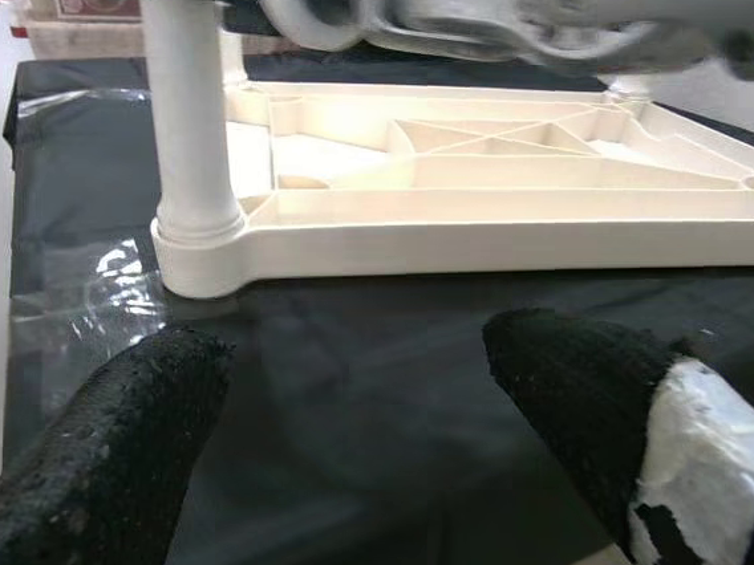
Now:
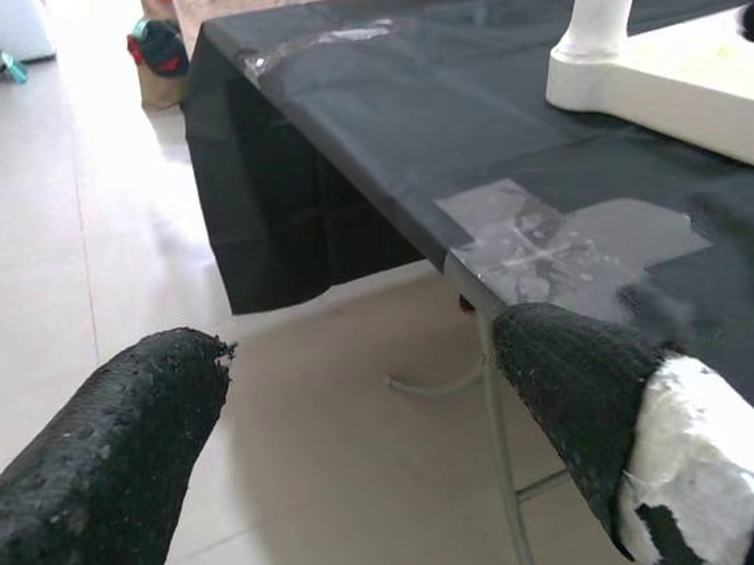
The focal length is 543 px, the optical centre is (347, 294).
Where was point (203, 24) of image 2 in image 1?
[22, 64]
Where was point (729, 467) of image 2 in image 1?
on the gripper
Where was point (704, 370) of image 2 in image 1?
on the gripper
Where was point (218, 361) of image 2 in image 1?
on the gripper
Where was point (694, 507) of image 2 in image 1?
on the gripper
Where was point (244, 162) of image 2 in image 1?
hidden
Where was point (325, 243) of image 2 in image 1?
hidden
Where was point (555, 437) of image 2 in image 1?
on the gripper
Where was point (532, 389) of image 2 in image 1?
on the gripper
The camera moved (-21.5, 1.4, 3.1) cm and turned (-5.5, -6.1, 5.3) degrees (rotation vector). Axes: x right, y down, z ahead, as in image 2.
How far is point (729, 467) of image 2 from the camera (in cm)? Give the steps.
Match in image 1: it moves with the camera, so can't triangulate
Depth ~ 5.7 cm
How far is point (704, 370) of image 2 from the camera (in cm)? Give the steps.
Match in image 1: it moves with the camera, so can't triangulate
Depth ~ 6.8 cm
